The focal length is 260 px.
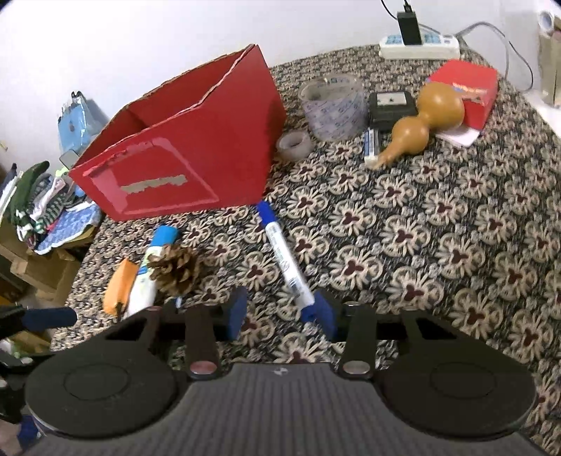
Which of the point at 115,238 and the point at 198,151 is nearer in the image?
the point at 198,151

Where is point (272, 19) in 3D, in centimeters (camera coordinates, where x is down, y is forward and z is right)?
(-49.8, 48.0, -2.4)

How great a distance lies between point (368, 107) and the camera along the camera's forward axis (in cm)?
28.8

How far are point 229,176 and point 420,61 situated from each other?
424mm

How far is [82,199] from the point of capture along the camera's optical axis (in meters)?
0.56

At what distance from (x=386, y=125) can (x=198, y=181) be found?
0.22 m

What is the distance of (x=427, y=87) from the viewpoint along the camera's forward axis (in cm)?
22.1

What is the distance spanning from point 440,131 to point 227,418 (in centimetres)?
30.8

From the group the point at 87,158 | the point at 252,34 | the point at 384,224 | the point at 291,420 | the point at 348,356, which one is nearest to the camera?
the point at 291,420

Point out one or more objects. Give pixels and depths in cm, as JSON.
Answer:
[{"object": "pine cone", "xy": [174, 270], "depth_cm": 22.6}, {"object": "gourd", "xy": [424, 121], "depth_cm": 22.4}, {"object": "small tape roll", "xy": [295, 146], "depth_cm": 32.1}, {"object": "small red box", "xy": [466, 91], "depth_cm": 21.7}, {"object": "power strip", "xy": [417, 47], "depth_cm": 35.3}, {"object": "large tape roll", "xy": [331, 105], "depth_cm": 26.3}]

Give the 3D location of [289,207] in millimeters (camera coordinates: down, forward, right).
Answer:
(-20, 265, 7)

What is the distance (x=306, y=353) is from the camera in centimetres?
17.2

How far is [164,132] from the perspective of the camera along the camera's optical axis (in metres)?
0.22

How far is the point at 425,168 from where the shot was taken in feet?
0.76

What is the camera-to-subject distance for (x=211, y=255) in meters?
0.26

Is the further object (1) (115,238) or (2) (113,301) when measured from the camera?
(1) (115,238)

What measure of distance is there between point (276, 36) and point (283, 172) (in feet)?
1.50

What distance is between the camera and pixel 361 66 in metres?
0.42
